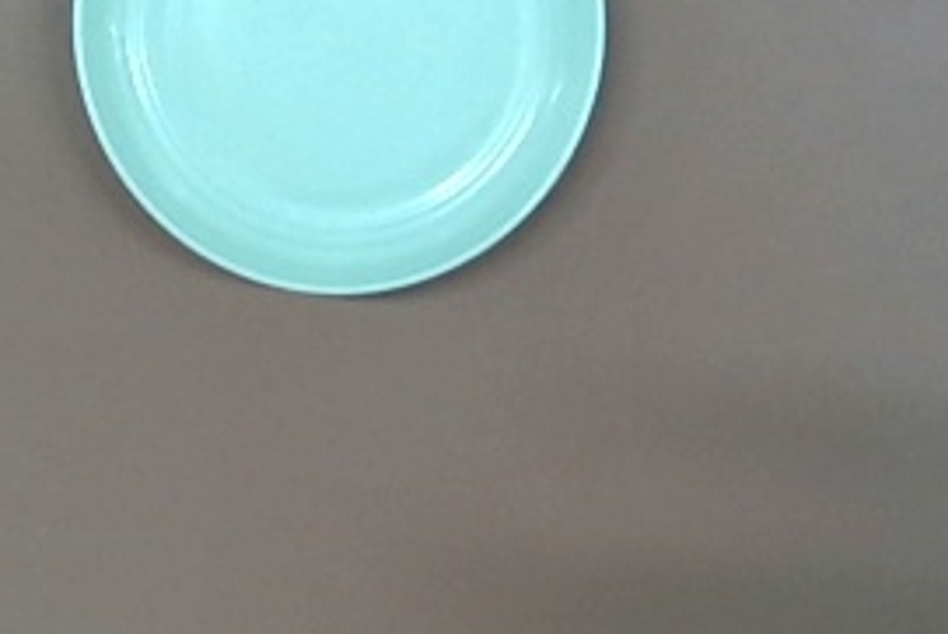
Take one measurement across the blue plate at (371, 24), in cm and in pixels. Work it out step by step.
True size ≈ 19.9 cm
Opposite edges: (75, 24), (603, 24)
Apparent size = 603 − 75 = 528 px
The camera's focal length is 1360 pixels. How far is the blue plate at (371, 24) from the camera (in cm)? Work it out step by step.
Depth = focal length × true size ÷ apparent size = 1360 × 19.9 ÷ 528 = 51.3 cm
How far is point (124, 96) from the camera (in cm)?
52.1
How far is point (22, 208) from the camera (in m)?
0.550
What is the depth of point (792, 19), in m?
0.525
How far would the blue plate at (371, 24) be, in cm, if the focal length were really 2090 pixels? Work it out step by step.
Depth = focal length × true size ÷ apparent size = 2090 × 19.9 ÷ 528 = 78.8 cm
